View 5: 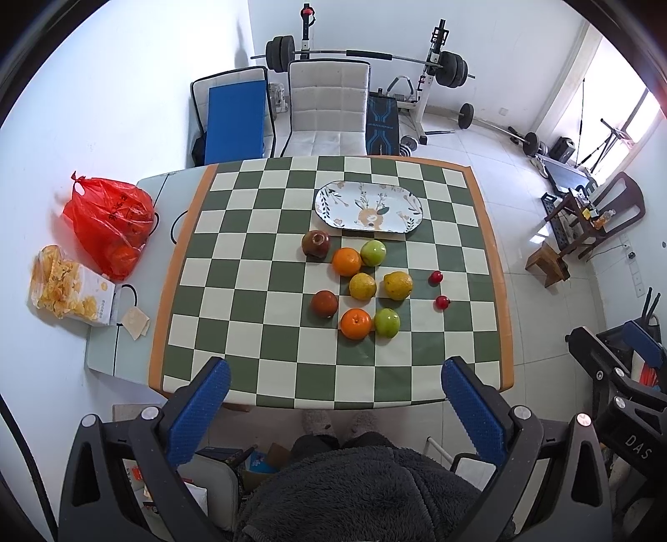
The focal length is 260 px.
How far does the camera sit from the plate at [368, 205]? 64.8 cm.
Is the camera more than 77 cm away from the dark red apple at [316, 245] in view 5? No.
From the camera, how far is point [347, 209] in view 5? 64.1 cm.
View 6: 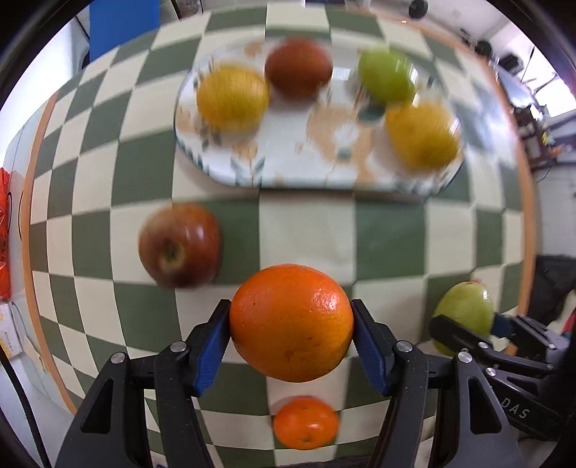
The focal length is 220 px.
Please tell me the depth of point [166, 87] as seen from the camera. 16.9 cm.
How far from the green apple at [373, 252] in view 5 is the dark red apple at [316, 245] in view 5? 12.6 cm.
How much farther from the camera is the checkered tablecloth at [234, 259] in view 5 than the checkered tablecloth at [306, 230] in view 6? 40.6 cm.
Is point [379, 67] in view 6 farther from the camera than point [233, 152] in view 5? No.
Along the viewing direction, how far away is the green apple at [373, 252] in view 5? 54.9 cm.
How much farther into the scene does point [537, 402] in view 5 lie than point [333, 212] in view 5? 46.1 cm.
